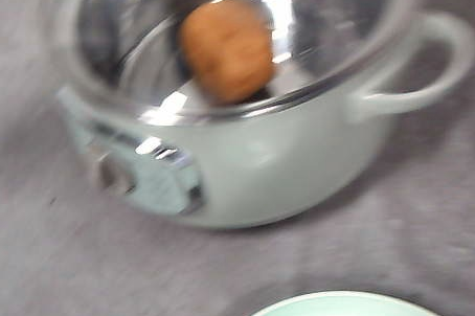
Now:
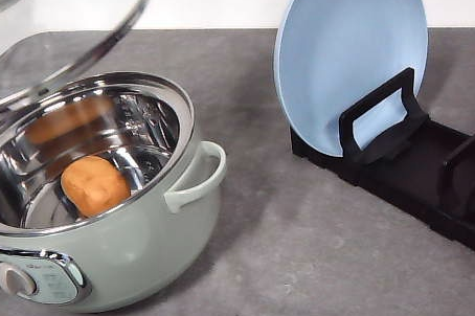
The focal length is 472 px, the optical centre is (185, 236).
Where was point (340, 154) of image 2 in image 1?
out of view
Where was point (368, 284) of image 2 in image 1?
out of view
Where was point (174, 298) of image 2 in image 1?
[299, 229]
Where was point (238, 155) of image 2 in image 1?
hidden
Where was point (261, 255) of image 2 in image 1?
[434, 198]
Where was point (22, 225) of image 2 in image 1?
[117, 83]
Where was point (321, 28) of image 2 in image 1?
out of view
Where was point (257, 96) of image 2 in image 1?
out of view
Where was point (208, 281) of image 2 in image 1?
[351, 217]
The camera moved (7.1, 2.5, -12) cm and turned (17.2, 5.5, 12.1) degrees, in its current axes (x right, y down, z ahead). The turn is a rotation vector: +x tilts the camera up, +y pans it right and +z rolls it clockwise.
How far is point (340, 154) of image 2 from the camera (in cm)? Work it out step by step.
Match in image 1: out of view, so can't triangulate
Estimated depth ≈ 50.8 cm
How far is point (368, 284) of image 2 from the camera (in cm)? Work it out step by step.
Match in image 1: out of view, so can't triangulate
Estimated depth ≈ 43.0 cm
